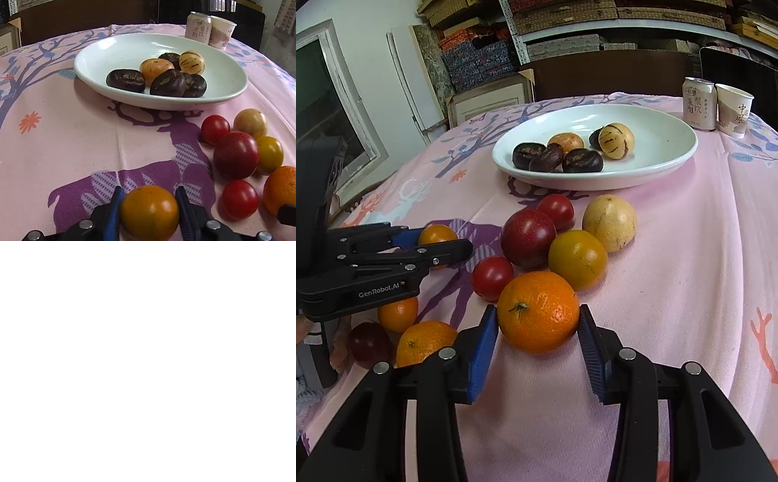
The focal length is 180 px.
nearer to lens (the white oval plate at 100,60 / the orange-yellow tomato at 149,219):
The orange-yellow tomato
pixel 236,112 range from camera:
21 cm
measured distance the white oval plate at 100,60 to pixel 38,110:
13 cm
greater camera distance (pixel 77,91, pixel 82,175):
Pixel 77,91
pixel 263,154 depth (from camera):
13 cm
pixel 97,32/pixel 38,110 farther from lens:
Pixel 97,32
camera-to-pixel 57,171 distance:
13 cm
